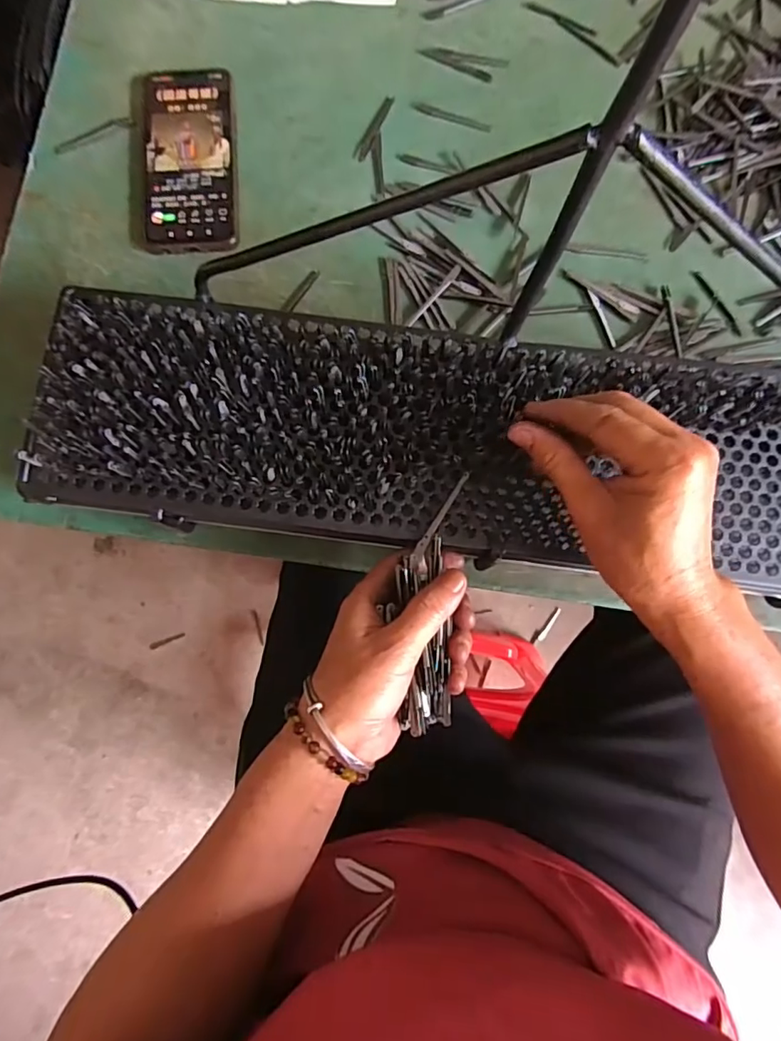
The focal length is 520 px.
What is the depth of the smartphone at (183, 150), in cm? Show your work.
Edge pixels: (185, 70), (190, 251)
Actual size across the line of sight ≈ 14.9 cm
Size in pixels = sqrt((190 - 185)^2 + (251 - 70)^2) = 181 px
Distance from the camera = focal length * actual size / size in pixels = 520 * 14.9 / 181 = 42.8 cm
